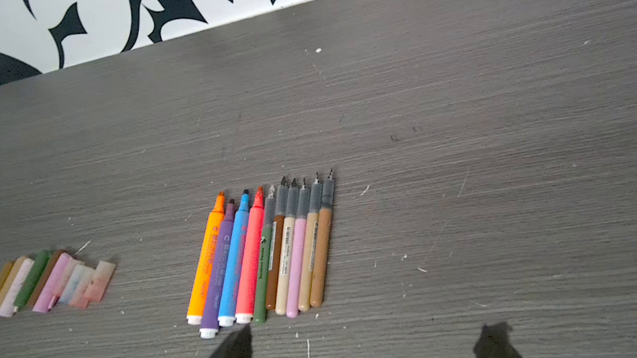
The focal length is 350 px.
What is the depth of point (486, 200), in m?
0.309
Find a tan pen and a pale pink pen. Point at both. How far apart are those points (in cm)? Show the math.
Tan pen: at (323, 229), depth ≈ 32.9 cm
Pale pink pen: at (306, 192), depth ≈ 35.6 cm
Gap across the image ≈ 3.6 cm
Depth gap = 35.6 - 32.9 = 2.7 cm
Total distance = √(gap across the image² + depth gap²) = √(3.6² + 2.7²) = 4.5 cm
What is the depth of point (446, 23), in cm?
43.4
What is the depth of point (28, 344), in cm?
36.7
